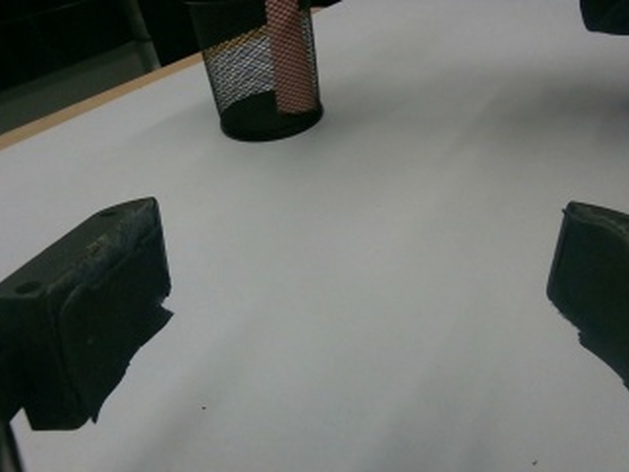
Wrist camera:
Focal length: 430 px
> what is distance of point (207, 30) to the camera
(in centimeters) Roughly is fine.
28
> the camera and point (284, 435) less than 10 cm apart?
no
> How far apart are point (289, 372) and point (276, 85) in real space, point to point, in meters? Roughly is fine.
0.21
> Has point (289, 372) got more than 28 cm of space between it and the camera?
no
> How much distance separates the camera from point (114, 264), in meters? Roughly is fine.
0.08
